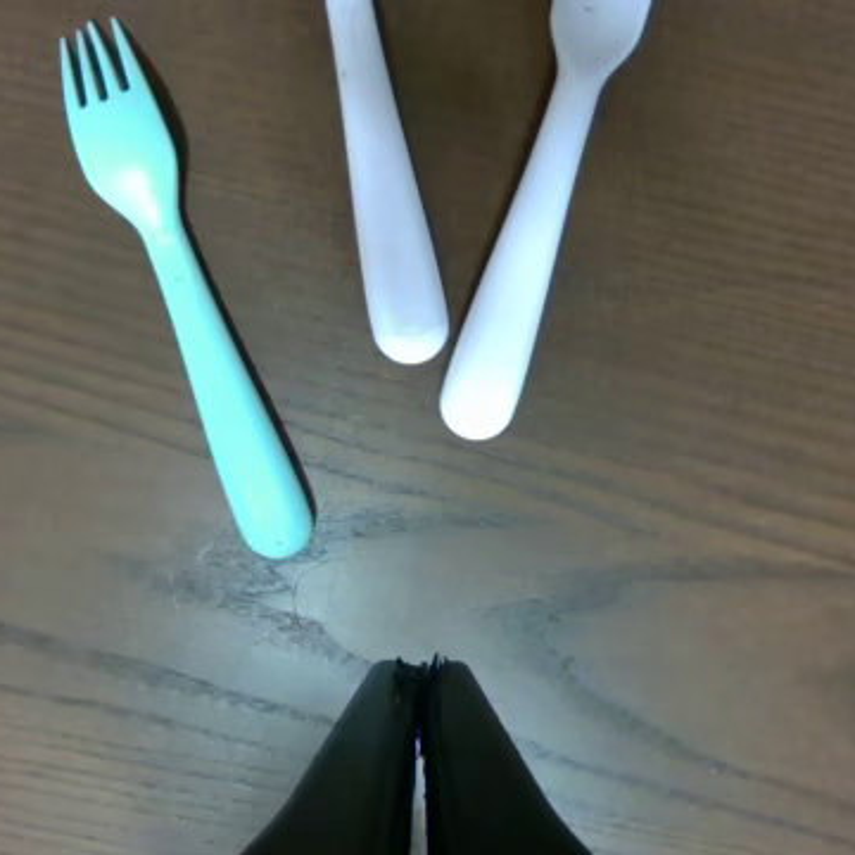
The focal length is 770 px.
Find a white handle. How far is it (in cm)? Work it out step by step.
Pixel: (400, 274)
Edges: (352, 185), (411, 175)
Span in the image = √((411 - 352)² + (185 - 175)²) = 60 px
True span ≈ 1.6 cm
Depth = focal length × true span / span in the image = 770 × 1.6 / 60 = 20.5 cm
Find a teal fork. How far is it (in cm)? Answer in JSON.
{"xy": [122, 138], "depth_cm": 20.7}
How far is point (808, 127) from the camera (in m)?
0.217
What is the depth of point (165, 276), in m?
0.219
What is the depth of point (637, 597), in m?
0.242
